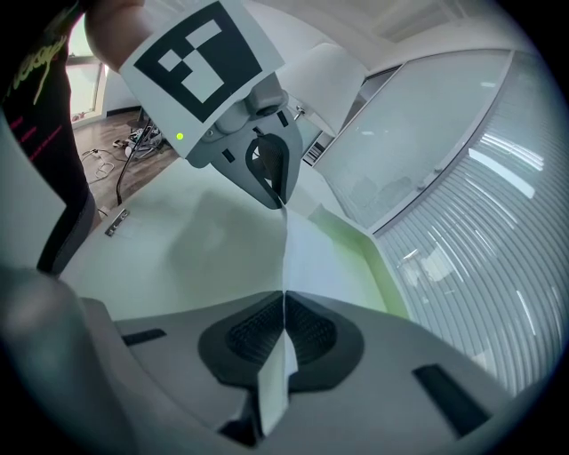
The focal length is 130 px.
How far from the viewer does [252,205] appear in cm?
21.9

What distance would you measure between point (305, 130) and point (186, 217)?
1921mm

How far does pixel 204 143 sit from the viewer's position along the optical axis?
8.8cm

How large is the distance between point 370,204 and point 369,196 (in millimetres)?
43

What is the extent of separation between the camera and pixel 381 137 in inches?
21.34

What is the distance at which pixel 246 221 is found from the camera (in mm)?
186

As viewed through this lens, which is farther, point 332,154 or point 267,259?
point 332,154

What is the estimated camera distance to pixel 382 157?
0.51 metres

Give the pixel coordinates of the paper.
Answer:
(316, 259)

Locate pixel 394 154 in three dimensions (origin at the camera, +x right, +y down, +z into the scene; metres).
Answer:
(0.482, -0.312, 0.451)

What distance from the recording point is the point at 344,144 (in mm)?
839

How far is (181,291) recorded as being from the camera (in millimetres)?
98

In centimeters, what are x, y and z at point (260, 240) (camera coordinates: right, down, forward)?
(-3.3, 2.1, 17.9)

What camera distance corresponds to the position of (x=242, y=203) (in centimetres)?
20.9

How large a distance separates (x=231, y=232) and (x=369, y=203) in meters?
0.55

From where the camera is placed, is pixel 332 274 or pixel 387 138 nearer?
pixel 332 274

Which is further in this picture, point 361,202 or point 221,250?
point 361,202

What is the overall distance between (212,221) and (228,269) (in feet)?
0.21

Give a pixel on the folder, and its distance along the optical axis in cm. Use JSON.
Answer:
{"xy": [378, 259], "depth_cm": 29.4}
